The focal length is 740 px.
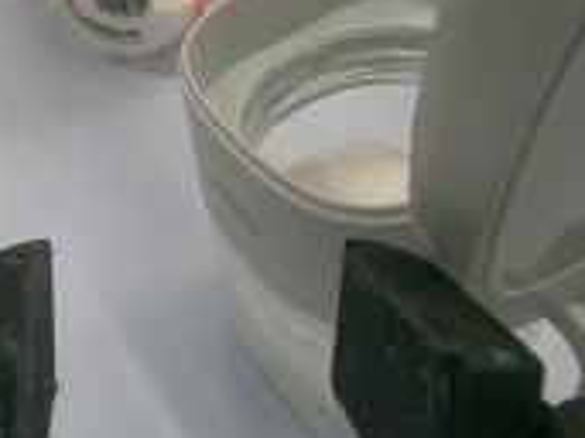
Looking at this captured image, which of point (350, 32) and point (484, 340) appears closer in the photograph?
point (484, 340)

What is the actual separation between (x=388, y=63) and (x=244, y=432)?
10.5cm

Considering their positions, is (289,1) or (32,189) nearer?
(289,1)

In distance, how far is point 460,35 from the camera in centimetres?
8.2

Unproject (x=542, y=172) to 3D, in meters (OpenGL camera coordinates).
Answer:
(0.028, 0.005, -0.094)

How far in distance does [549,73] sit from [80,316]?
0.186 metres

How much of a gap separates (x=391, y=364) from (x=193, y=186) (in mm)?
190

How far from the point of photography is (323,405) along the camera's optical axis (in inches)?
7.71

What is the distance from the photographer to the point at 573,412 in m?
0.076

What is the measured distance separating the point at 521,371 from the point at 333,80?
12.8 cm

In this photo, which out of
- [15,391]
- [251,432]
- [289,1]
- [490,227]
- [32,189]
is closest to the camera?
[15,391]

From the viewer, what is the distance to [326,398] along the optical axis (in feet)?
0.636

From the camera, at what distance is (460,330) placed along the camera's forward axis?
0.082 metres

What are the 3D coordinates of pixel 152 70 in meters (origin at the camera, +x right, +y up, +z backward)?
(-0.060, 0.063, -0.313)

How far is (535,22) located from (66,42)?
11.26 inches

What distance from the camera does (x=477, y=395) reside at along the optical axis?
7.6 centimetres

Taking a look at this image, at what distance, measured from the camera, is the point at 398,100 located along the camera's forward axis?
0.953 ft

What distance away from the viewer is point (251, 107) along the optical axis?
17.5cm

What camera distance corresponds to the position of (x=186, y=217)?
0.261 meters

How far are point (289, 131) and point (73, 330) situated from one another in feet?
0.358

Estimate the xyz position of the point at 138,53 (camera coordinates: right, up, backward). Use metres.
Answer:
(-0.063, 0.068, -0.301)

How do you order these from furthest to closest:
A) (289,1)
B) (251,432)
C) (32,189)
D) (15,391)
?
(32,189)
(251,432)
(289,1)
(15,391)

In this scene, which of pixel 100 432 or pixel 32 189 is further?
pixel 32 189
